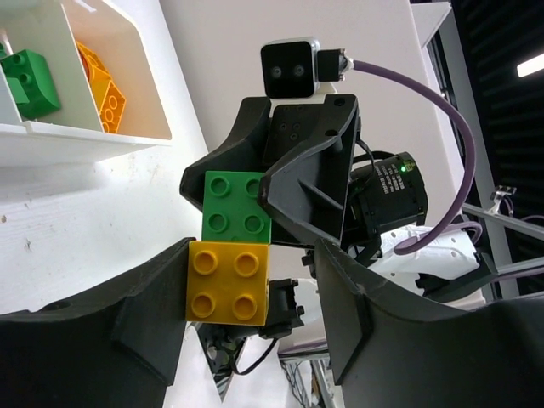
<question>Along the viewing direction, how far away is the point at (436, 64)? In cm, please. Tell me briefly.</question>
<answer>Measured from the camera, the point at (436, 64) is 334.3 centimeters away.</answer>
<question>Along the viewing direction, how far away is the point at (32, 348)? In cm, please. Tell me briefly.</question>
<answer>Measured from the camera, the point at (32, 348) is 4.8 centimeters away.</answer>
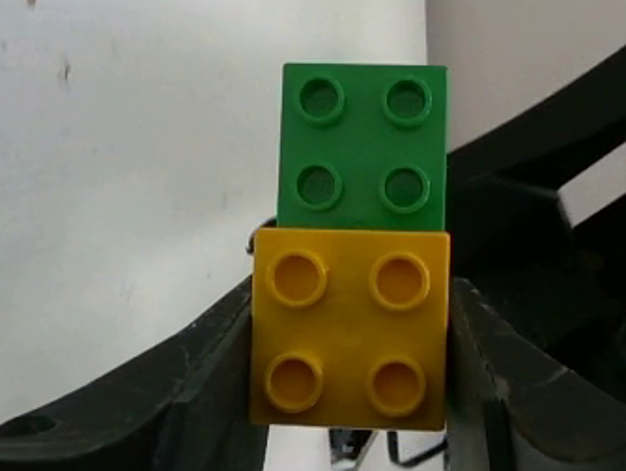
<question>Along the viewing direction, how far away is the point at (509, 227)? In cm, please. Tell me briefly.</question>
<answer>Measured from the camera, the point at (509, 227) is 21.1 centimeters away.</answer>
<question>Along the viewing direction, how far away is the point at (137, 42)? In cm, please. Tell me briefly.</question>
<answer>Measured from the camera, the point at (137, 42) is 29.3 centimeters away.</answer>
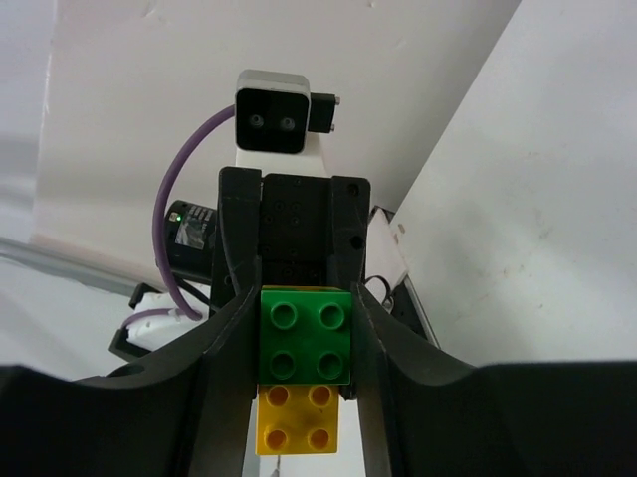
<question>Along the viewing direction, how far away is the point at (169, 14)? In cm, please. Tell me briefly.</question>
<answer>Measured from the camera, the point at (169, 14) is 52.1 centimeters away.</answer>
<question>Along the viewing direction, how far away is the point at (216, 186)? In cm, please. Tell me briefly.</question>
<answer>Measured from the camera, the point at (216, 186) is 66.0 centimeters away.</answer>
